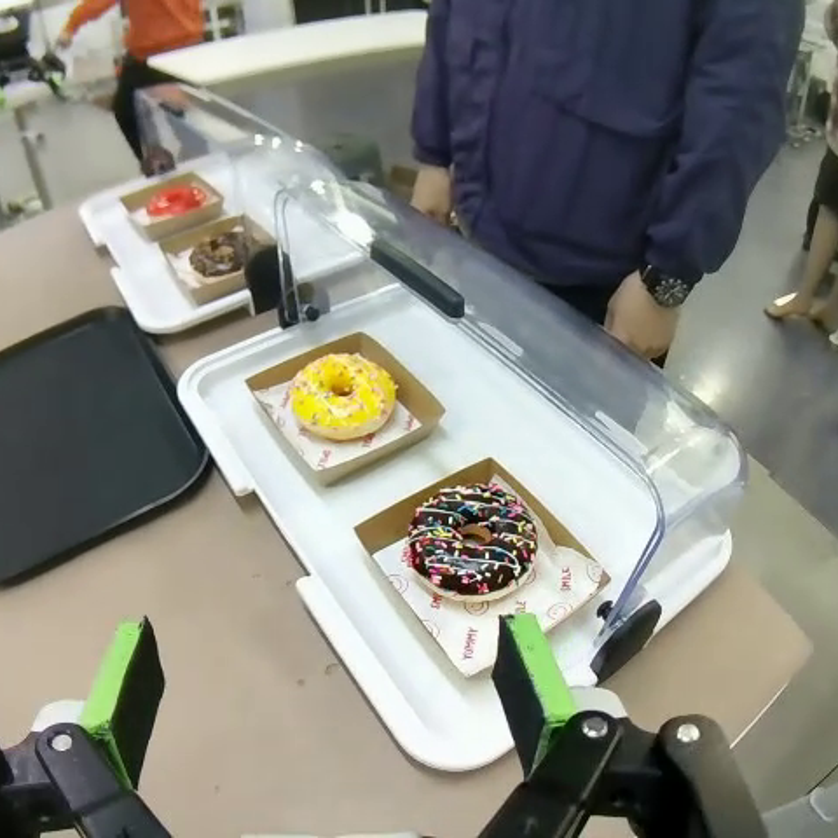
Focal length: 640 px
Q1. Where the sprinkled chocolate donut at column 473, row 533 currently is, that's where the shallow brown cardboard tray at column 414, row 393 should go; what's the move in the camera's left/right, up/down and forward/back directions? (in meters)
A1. right by 0.034, then down by 0.108, then back by 0.104

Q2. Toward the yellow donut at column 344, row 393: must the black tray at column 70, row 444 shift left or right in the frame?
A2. right

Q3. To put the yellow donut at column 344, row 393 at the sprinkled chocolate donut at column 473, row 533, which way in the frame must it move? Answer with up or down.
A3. down

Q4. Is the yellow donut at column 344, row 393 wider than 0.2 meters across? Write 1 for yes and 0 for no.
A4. 0

